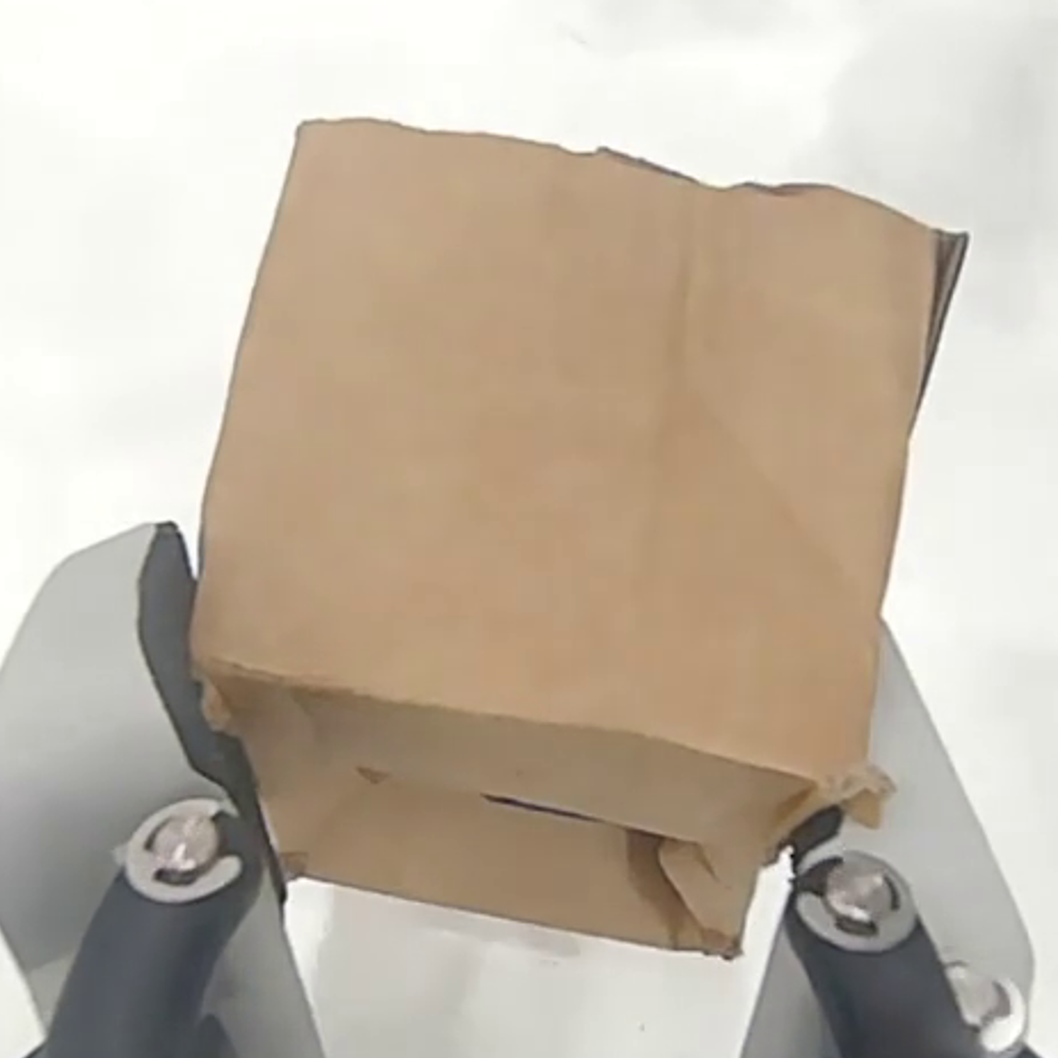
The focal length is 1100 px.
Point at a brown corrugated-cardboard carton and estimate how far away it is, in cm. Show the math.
Position in the image: (554, 490)
Opposite edges: (209, 484), (882, 587)
Span in the image = √((882 - 209)² + (587 - 484)²) = 681 px
True span ≈ 6.9 cm
Depth = focal length × true span / span in the image = 1100 × 6.9 / 681 = 11.1 cm
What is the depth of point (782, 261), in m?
0.125
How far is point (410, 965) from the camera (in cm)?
21.9
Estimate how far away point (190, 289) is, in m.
0.285
